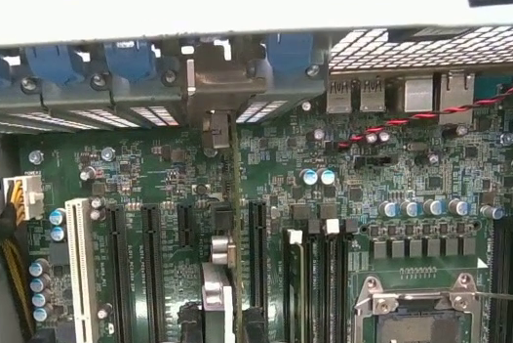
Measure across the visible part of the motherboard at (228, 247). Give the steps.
True span ≈ 27.1 cm
Edges: (30, 244), (492, 251)
Span in the image = √((492 − 30)² + (251 − 244)²) = 462 px
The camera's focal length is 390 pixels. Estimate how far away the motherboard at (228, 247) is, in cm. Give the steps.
Depth = focal length × true span / span in the image = 390 × 27.1 / 462 = 22.9 cm
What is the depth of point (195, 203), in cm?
22.1
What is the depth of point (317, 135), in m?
0.206
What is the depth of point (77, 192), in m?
0.220
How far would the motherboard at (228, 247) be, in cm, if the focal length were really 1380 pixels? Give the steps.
Depth = focal length × true span / span in the image = 1380 × 27.1 / 462 = 80.9 cm
